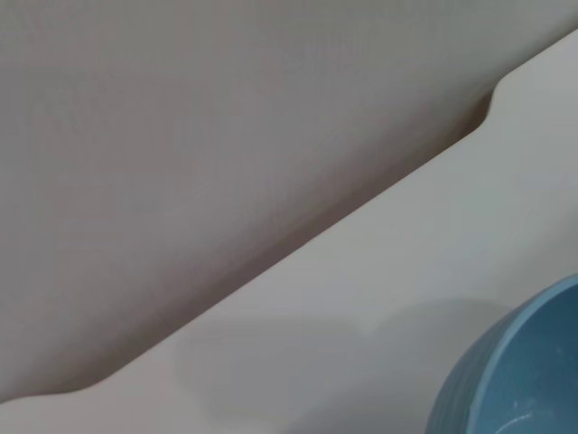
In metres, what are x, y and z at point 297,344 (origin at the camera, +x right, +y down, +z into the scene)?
(0.008, 0.072, 0.318)

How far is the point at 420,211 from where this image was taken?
36.4 centimetres

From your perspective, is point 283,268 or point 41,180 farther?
point 283,268

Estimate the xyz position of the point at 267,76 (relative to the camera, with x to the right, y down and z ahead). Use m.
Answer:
(-0.007, -0.070, 0.269)

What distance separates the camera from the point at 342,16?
27.5 centimetres

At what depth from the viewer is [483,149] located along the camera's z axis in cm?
38.9

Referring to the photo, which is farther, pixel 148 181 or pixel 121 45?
pixel 148 181

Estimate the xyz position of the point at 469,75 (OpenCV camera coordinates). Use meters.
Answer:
(0.134, -0.104, 0.399)

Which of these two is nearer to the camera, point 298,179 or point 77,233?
point 77,233

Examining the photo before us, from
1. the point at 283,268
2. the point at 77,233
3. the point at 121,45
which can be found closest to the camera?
the point at 121,45

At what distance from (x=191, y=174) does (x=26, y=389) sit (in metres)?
0.162

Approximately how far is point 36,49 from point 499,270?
27.5 centimetres

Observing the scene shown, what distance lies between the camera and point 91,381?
1.155 ft

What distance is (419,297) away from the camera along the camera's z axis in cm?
32.9

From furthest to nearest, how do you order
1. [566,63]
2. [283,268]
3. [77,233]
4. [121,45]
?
[566,63]
[283,268]
[77,233]
[121,45]

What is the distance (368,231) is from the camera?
0.358 meters

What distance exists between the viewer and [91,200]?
25.2 cm

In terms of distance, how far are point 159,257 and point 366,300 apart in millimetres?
124

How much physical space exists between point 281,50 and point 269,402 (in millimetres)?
184

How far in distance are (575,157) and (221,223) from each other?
24.6 centimetres

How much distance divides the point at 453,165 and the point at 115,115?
0.799 feet

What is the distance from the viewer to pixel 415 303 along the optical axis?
32.7cm

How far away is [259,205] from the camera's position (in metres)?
0.341
